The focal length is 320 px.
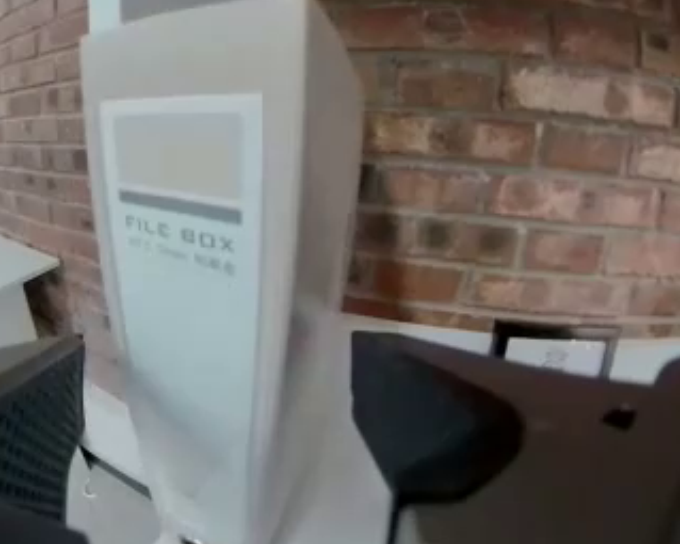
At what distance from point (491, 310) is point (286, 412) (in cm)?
40.0

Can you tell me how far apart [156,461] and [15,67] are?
0.760 meters

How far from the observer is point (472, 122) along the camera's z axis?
13.29 inches

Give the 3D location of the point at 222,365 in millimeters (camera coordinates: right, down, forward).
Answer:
(-28, 25, 79)

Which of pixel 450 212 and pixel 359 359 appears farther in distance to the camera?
pixel 450 212

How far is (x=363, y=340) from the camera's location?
0.320 feet

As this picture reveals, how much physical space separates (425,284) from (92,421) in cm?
92.3

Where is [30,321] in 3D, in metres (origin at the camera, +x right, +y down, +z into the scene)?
(-0.627, 0.154, 0.498)

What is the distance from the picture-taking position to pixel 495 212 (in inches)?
15.00

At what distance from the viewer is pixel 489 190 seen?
0.371 metres

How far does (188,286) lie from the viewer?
7.0 centimetres

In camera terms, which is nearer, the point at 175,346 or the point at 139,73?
the point at 139,73

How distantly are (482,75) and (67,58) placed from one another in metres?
0.627

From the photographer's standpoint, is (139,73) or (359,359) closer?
(139,73)

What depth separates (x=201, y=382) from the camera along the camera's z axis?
85 millimetres

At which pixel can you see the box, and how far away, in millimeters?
(207,272), 66 millimeters

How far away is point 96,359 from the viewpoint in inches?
25.40

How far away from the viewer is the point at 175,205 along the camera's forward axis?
0.060 metres
